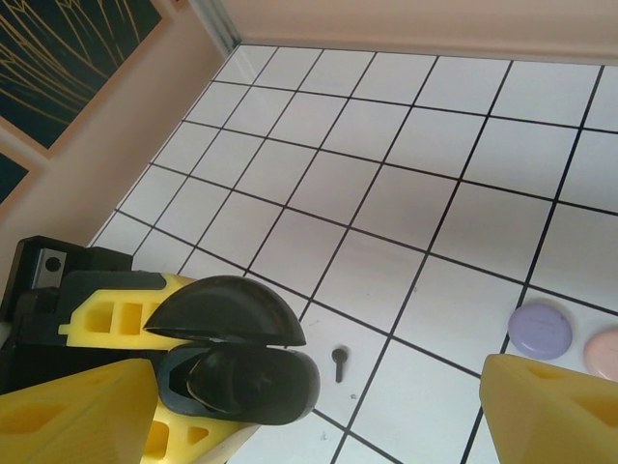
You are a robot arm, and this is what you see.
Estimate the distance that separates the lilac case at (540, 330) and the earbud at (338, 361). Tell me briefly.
Just about 188 mm.
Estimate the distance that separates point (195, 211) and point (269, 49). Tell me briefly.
Just about 351 mm.
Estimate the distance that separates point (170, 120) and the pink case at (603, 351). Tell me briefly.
Just about 722 mm.
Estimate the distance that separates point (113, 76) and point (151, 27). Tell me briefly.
Just about 115 mm.
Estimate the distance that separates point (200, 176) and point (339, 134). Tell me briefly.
Just about 231 mm.
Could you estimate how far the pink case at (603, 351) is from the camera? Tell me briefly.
307 mm, roughly.
